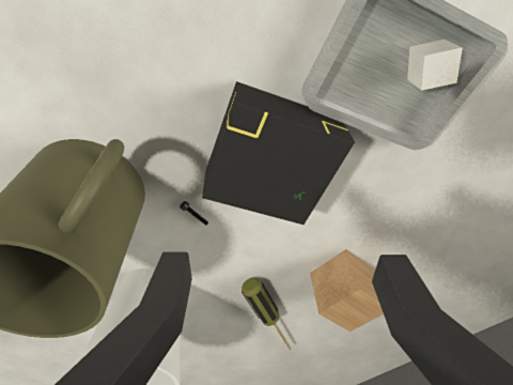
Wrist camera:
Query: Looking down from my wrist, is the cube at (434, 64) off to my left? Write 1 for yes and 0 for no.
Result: 0
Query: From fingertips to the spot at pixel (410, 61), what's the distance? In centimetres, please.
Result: I estimate 16.3 centimetres.
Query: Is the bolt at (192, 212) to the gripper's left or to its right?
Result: Should be left.
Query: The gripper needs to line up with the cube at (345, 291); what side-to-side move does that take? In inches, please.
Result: About 2.7 inches to the right.
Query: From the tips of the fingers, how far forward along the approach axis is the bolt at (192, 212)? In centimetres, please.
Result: 13.4 centimetres forward.
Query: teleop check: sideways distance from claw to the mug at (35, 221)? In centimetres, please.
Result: Roughly 11.9 centimetres to the left.
